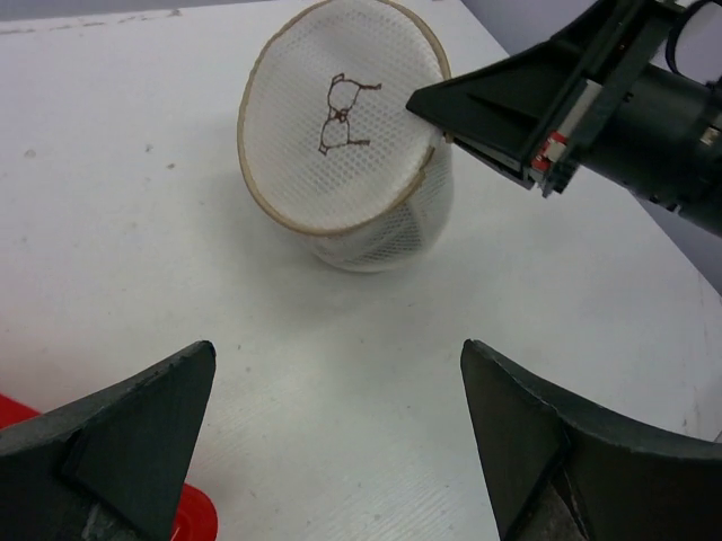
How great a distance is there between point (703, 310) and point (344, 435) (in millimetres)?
484

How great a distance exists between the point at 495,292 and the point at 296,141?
25.6cm

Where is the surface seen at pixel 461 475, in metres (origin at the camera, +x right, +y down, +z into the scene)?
(0.076, 0.162, 0.353)

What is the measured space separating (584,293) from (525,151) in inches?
12.59

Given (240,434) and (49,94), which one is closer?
(240,434)

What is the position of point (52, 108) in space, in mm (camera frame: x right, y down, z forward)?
(-281, -147, 386)

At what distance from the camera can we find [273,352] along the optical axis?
35.1 cm

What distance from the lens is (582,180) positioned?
58.5 cm

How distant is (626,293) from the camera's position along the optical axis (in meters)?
0.51

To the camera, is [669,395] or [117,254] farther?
[669,395]

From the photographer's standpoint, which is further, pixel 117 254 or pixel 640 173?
pixel 117 254

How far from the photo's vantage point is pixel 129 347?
1.047 feet

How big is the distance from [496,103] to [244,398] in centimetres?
26.4

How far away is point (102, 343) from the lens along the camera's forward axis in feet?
1.03

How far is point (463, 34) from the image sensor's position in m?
0.66

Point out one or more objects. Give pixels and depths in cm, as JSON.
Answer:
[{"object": "laundry bag", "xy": [395, 231], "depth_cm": 29.8}, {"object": "small brown line drawing", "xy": [340, 116], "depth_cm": 29.3}]

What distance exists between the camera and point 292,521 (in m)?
0.30

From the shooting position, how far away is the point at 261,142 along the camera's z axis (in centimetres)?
31.8
